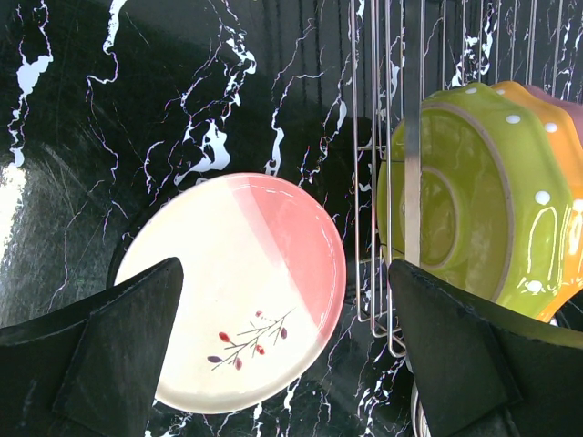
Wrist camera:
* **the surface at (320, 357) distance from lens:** 370 mm
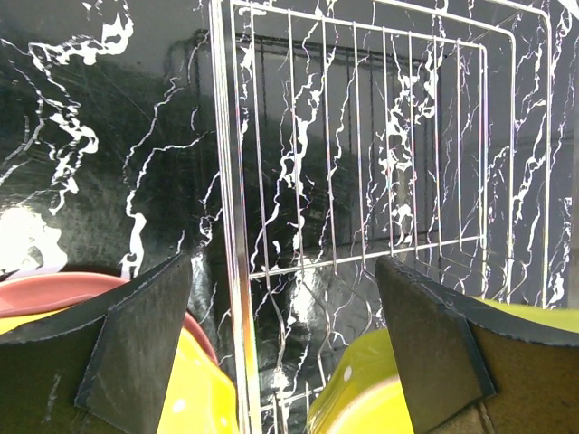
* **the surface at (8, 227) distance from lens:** 215 mm
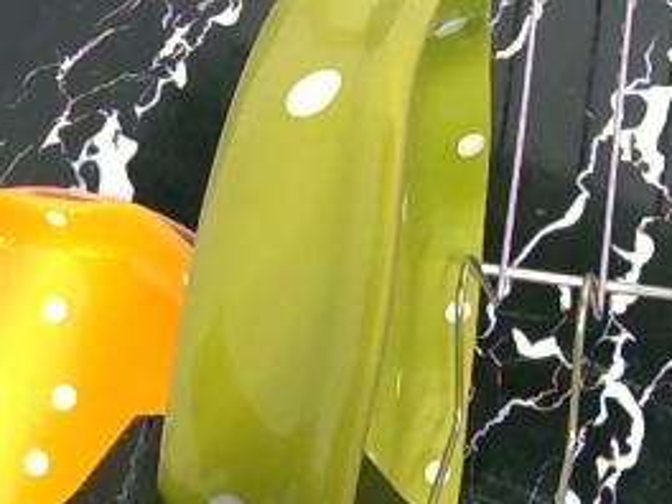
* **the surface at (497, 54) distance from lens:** 360 mm
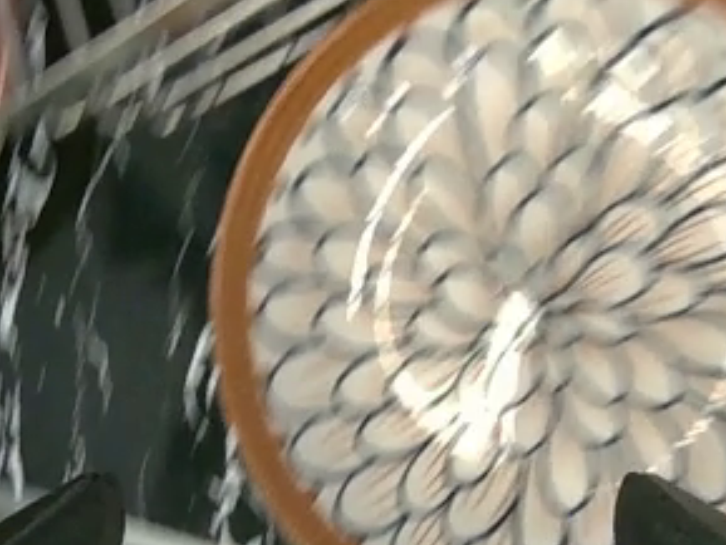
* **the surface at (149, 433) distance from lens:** 393 mm
